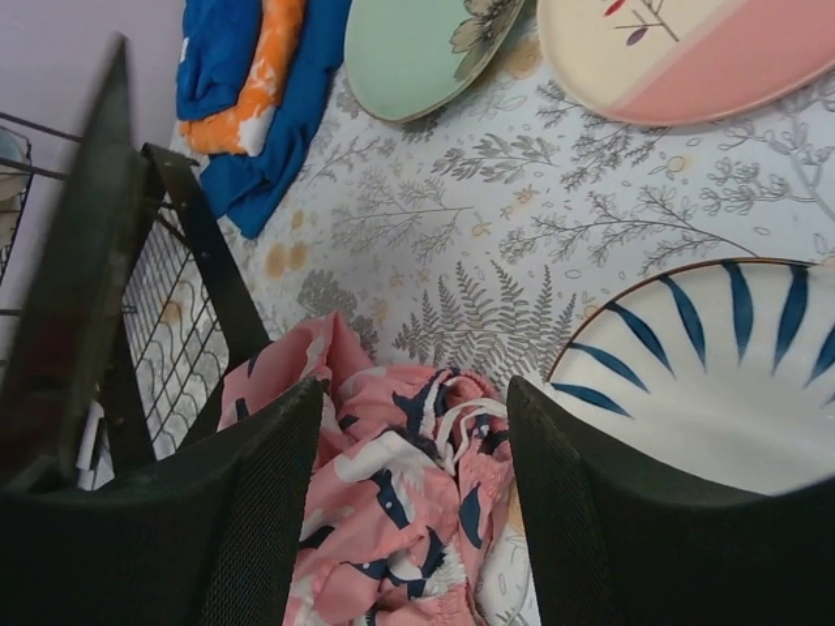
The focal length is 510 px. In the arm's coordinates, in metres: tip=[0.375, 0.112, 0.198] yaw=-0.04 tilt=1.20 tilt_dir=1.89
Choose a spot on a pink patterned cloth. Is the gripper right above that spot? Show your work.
Pink patterned cloth: at (407, 505)
Spot straight below the gripper: (630, 399)
Offset right in the image ~ -0.130 m
Offset up in the image ~ -0.064 m
Image right, in the arm's axes = (cos(yaw), sin(yaw)) = (cos(-0.04), sin(-0.04)) = (0.999, -0.040)
Image up, in the arm's axes = (-sin(yaw), cos(yaw)) = (0.040, 0.999)
Move = offset right * image right + offset up * image up = -0.130 * (0.999, -0.040) + (-0.064) * (0.040, 0.999) = (-0.132, -0.059) m
Target = tip + move = (0.375, 0.112) + (-0.132, -0.059) = (0.243, 0.053) m
Distance to move = sqrt((-0.132)**2 + (-0.059)**2) = 0.145 m
Lined up (within 0.02 m)? 0.145 >= 0.02, so no
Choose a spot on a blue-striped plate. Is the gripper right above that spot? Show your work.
Blue-striped plate: at (702, 368)
Spot straight below the gripper: (630, 399)
Offset right in the image ~ 0.036 m
Offset up in the image ~ 0.014 m
Image right, in the arm's axes = (cos(yaw), sin(yaw)) = (cos(-0.04), sin(-0.04)) = (0.999, -0.040)
Image up, in the arm's axes = (-sin(yaw), cos(yaw)) = (0.040, 0.999)
Move = offset right * image right + offset up * image up = 0.036 * (0.999, -0.040) + 0.014 * (0.040, 0.999) = (0.037, 0.013) m
Target = tip + move = (0.375, 0.112) + (0.037, 0.013) = (0.412, 0.125) m
Distance to move = sqrt(0.037**2 + 0.013**2) = 0.039 m
Lined up (within 0.02 m)? 0.039 >= 0.02, so no
